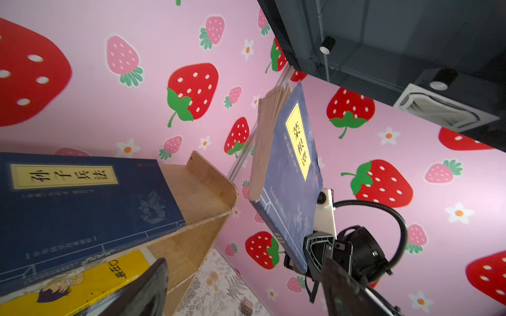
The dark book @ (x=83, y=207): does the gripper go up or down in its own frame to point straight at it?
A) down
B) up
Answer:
A
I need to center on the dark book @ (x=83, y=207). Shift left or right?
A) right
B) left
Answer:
B
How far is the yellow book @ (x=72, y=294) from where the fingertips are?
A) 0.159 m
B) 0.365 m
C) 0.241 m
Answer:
B
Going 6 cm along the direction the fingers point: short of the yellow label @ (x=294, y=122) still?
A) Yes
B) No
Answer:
A
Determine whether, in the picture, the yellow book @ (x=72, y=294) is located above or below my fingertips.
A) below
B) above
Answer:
A
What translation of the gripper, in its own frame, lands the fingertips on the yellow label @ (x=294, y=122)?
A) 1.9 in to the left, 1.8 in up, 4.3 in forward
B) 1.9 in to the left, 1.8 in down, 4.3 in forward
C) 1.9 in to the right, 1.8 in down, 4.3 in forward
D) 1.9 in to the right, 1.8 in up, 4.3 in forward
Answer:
D
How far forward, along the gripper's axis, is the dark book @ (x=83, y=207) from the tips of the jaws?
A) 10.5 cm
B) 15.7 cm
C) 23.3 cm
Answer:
A
